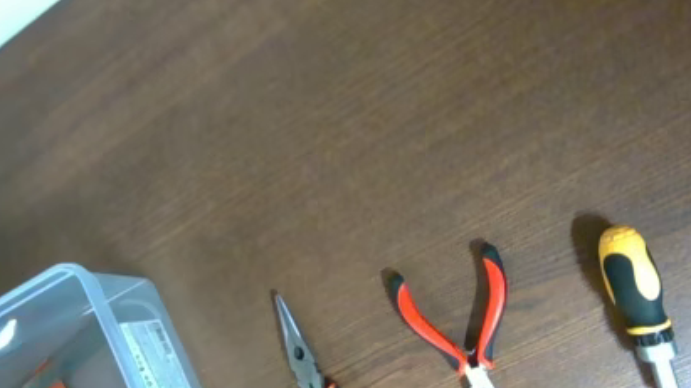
### How far is the handle at (x=629, y=269) from the red-handled pliers at (x=469, y=361)?
116 millimetres

### Before I go further, how long is the handle at (x=629, y=269)?
75 millimetres

### Give me the range from the camera to the handle at (x=629, y=269).
331 millimetres

### I'd like the distance from the camera to the red-handled pliers at (x=469, y=361).
373 millimetres

